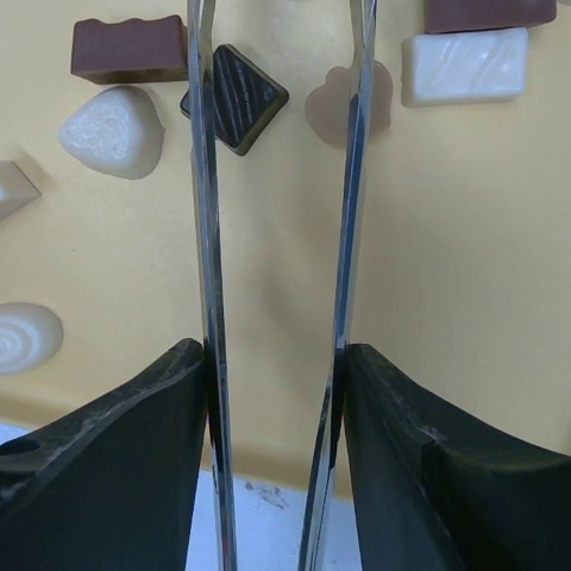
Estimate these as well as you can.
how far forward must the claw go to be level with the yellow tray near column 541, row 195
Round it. 5 cm
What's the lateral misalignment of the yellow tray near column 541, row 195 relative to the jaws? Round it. 9 cm right
